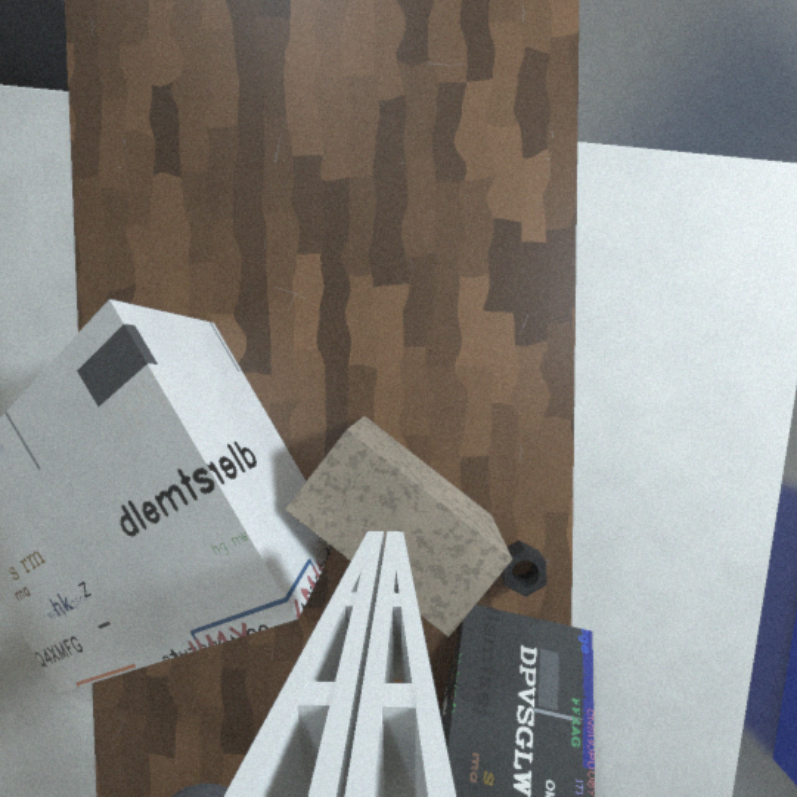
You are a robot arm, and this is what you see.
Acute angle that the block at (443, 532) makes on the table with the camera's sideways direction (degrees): 38
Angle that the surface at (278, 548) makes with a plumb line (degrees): 0
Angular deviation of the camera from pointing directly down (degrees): 6
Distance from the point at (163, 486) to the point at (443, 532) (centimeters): 10
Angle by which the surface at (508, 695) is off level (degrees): 28
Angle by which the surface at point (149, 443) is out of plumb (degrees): 71
